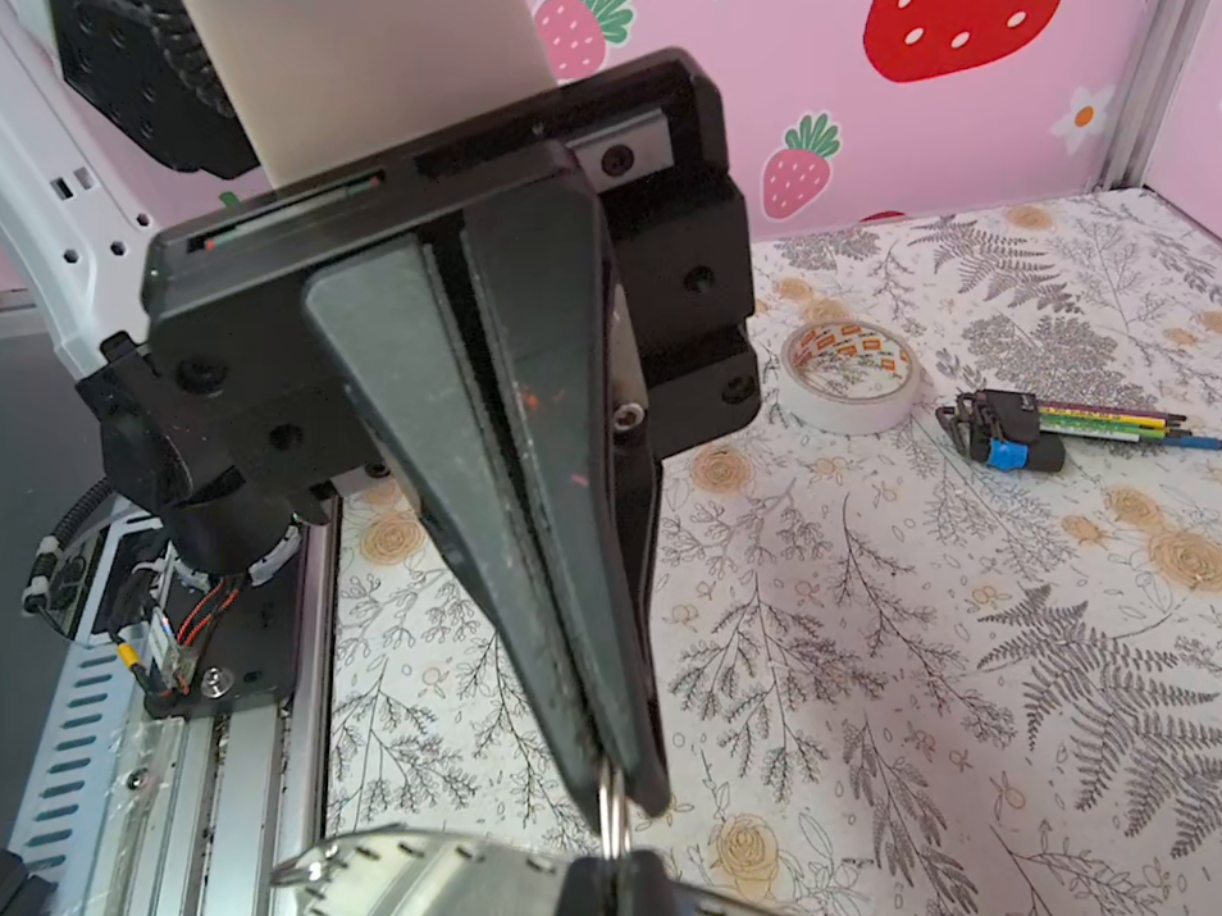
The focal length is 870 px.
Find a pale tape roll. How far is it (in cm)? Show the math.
Pixel: (849, 364)
Edge pixels: (786, 375), (919, 379)
Size in pixels = sqrt((919 - 786)**2 + (379 - 375)**2) = 133 px
Real size ~ 8.8 cm
Distance = focal length * real size / size in pixels = 870 * 8.8 / 133 = 57.6 cm
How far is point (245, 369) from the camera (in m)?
0.140
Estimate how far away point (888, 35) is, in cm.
72.1
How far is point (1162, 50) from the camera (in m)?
0.754
